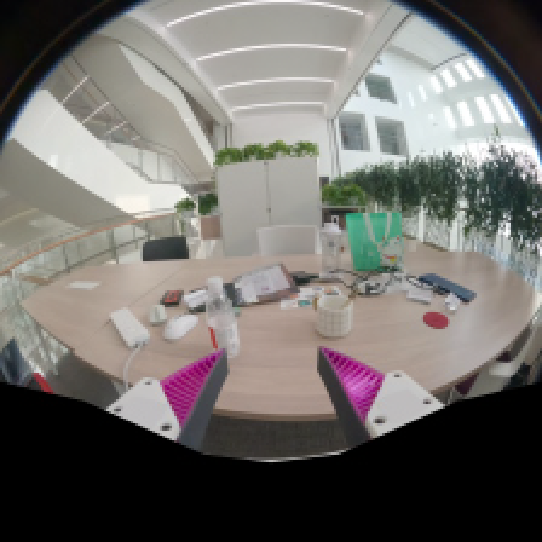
Which object lies further away from the lens, point [354, 119] or point [398, 177]?
point [354, 119]
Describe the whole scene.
A wooden table cluttered with everyday items such as bottles, cables and papers stands in a bright, modern building. Chairs and leafy plants are around it, with white walls and strips of light overhead. Two gripper fingers with magenta ribbed insides reach in from the bottom.
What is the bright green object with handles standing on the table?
It is a green carrier bag.
From where the camera stands, is the large oval wooden table seen at [267, 359] or the green bag seen at [368, 240] closer?
large oval wooden table
What's the distance between the large oval wooden table seen at [267, 359] and the spot seen at [262, 286]? Measure in metres. Just the number.
0.36
The spot seen at [262, 286] is how far from the camera? Measure in metres. Just the number.
0.76
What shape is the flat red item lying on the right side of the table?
The flat red item is round.
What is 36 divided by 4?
36 divided by 4 is 9.
